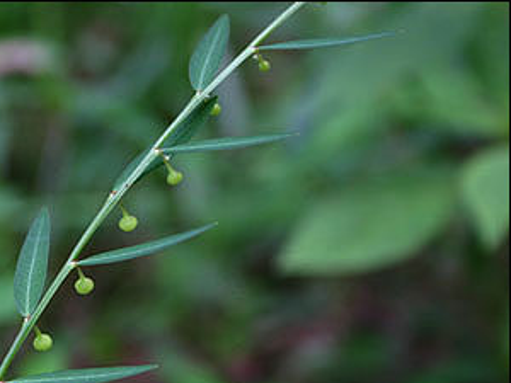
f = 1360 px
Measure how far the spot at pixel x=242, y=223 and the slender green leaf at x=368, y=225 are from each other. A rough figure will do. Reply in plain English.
About 0.11 metres, straight-line.
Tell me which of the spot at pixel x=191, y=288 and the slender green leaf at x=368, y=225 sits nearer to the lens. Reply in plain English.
The slender green leaf at x=368, y=225 is nearer.
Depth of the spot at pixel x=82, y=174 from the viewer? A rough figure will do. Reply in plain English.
0.57 metres, roughly.
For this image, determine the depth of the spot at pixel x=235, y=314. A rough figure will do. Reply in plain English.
About 0.49 metres.
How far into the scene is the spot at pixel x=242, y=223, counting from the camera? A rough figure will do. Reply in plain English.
Looks like 0.49 metres.
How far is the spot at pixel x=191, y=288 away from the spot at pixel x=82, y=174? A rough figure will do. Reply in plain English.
Straight line: 0.09 metres.
